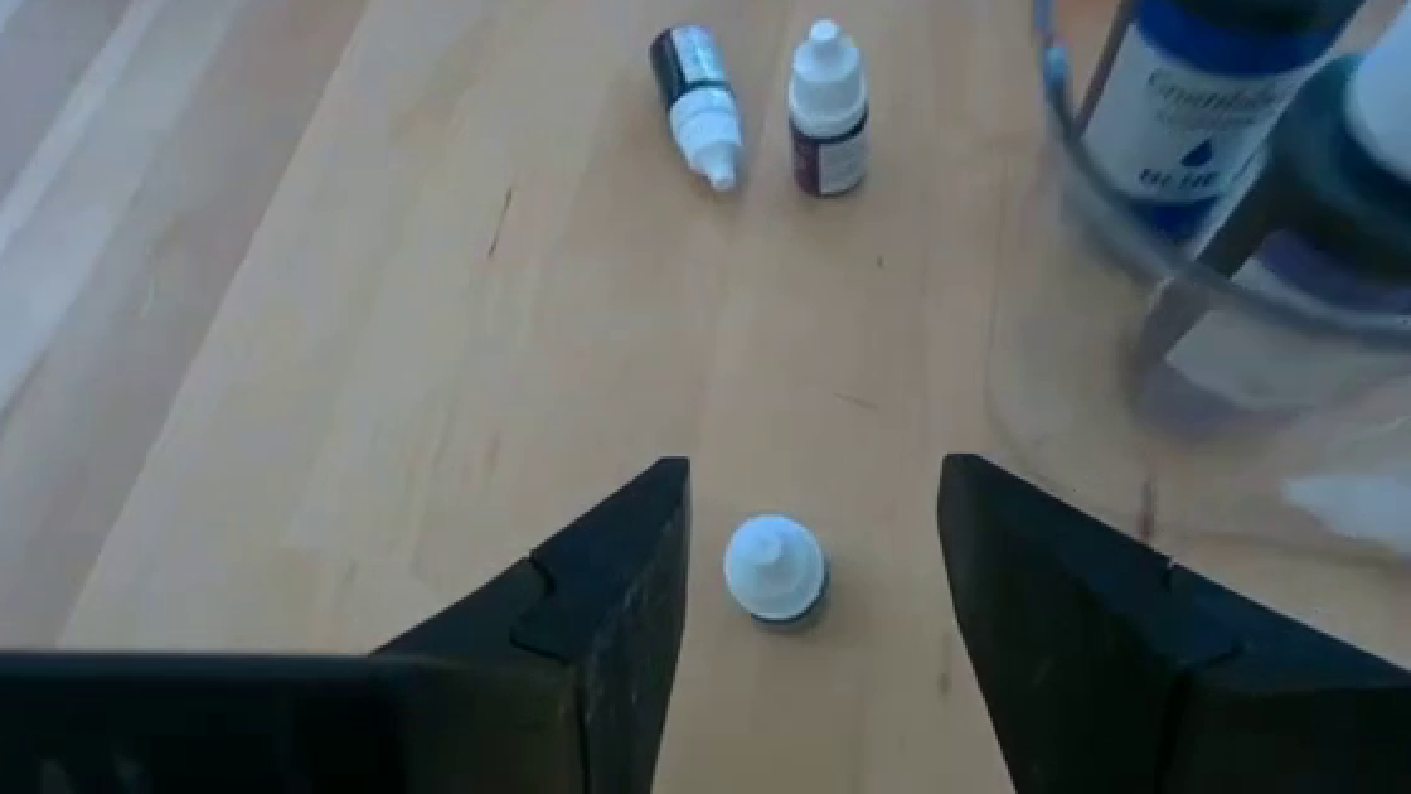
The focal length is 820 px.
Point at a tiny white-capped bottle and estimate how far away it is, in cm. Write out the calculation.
Location: (777, 568)
Edge pixels: (724, 572), (827, 572)
Size in the image = 827 - 724 = 103 px
True size ~ 1.8 cm
Distance from the camera = focal length * true size / size in the image = 820 * 1.8 / 103 = 14.3 cm
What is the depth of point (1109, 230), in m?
0.198
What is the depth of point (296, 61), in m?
0.263
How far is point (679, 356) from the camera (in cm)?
20.1
